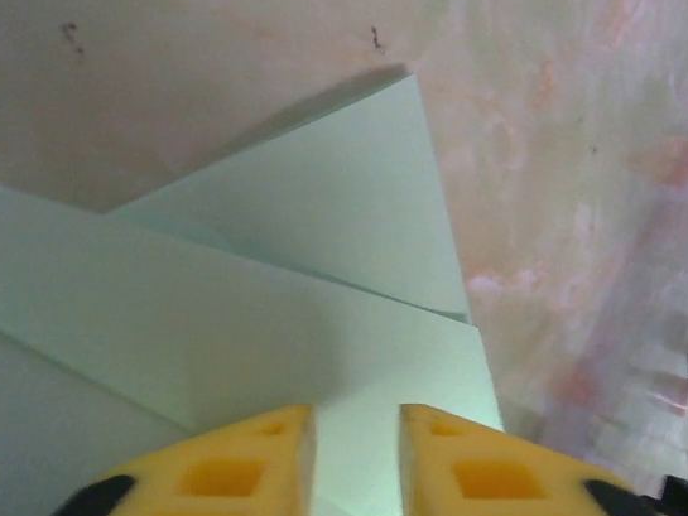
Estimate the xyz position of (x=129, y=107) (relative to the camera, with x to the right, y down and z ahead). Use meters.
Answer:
(-0.029, -0.020, 0.067)

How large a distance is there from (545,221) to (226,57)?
11.3cm

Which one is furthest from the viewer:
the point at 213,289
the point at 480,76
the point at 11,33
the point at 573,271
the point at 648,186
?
the point at 648,186

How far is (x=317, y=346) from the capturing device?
9.9 centimetres

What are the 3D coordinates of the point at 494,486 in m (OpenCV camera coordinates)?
(0.022, 0.033, 0.073)

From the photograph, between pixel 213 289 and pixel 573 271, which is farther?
pixel 573 271

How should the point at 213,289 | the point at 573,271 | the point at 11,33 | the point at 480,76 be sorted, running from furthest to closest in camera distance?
1. the point at 573,271
2. the point at 480,76
3. the point at 213,289
4. the point at 11,33

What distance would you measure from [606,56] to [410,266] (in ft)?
0.354

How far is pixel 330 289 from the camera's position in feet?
0.321

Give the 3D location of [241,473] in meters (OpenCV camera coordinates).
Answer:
(-0.015, 0.031, 0.072)

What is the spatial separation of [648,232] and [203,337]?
21.1 centimetres

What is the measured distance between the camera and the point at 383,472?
4.80 inches

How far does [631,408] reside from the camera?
255 mm

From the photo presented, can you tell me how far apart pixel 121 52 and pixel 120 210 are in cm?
2.1

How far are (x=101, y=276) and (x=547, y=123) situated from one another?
124 millimetres

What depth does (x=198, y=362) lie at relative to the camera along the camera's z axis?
82 millimetres

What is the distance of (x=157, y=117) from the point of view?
6.9cm

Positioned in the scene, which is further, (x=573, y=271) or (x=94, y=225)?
(x=573, y=271)

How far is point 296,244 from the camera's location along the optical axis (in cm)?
9.0

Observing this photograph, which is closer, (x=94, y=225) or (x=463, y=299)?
(x=94, y=225)

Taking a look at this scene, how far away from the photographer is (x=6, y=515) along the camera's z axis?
68 millimetres

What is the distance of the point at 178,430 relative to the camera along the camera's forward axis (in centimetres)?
8.2

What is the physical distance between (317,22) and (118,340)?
0.060 metres
